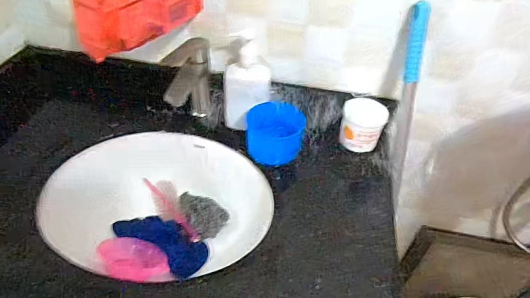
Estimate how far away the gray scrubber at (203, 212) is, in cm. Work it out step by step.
Edges: (182, 193), (215, 236)
Actual size ≈ 11.2 cm
Apparent size = √((215 − 182)² + (236 − 193)²) = 54 px
Focal length ≈ 370 px
Distance = focal length × actual size / apparent size = 370 × 11.2 / 54 = 76.7 cm
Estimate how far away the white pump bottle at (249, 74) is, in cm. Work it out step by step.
Edges: (244, 29), (244, 130)
Actual size ≈ 19.0 cm
Apparent size = 130 − 29 = 101 px
Distance = focal length × actual size / apparent size = 370 × 19.0 / 101 = 69.6 cm
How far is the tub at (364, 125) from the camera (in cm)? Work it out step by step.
Edges: (363, 97), (363, 153)
Actual size ≈ 10.7 cm
Apparent size = 153 − 97 = 56 px
Distance = focal length × actual size / apparent size = 370 × 10.7 / 56 = 70.7 cm
